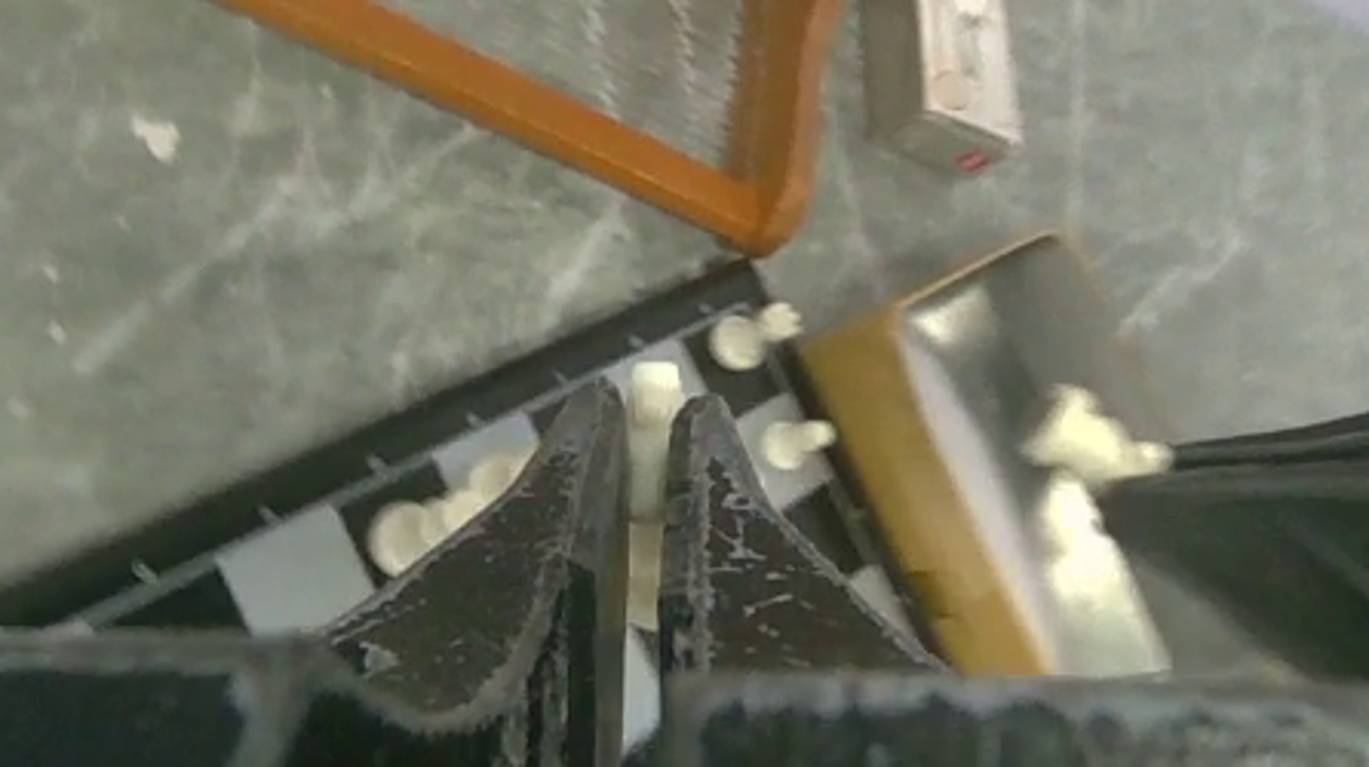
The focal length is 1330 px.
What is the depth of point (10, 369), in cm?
31.5
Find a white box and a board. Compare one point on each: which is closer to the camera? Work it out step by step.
White box: at (940, 75), depth ≈ 52.0 cm
Board: at (253, 562), depth ≈ 31.8 cm
Comparison: 31.8 < 52.0
Closer to the camera: board
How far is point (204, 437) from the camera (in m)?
0.338
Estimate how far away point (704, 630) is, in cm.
8.4
